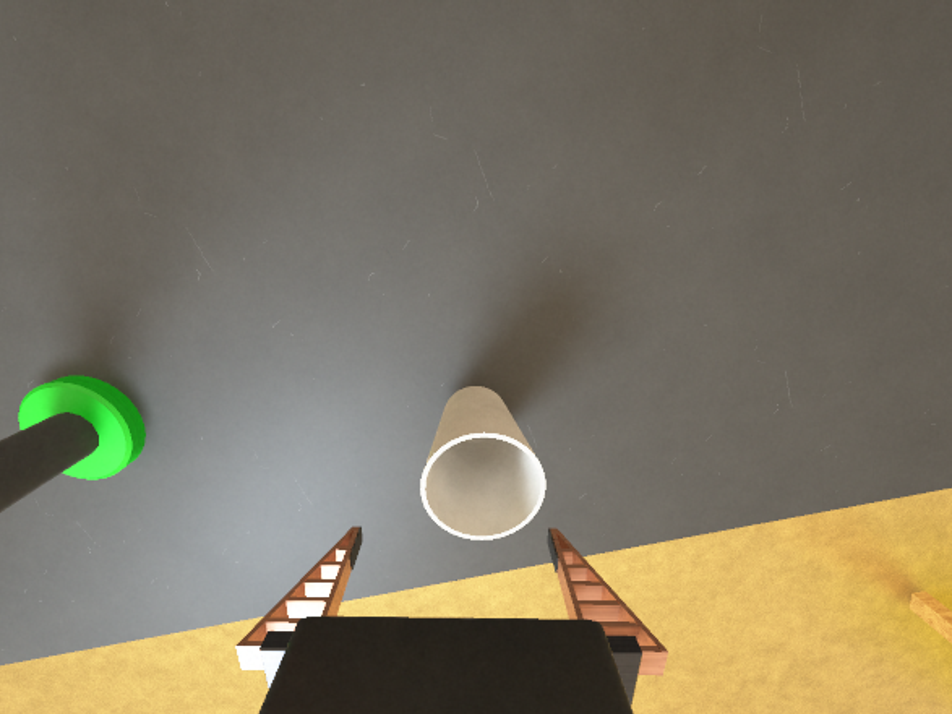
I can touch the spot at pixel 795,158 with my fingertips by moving 23.7 centimetres to the right, 15.8 centimetres up and 20.8 centimetres forward.
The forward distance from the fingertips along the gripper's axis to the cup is 16.2 centimetres.
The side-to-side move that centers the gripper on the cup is 1.7 centimetres to the right.
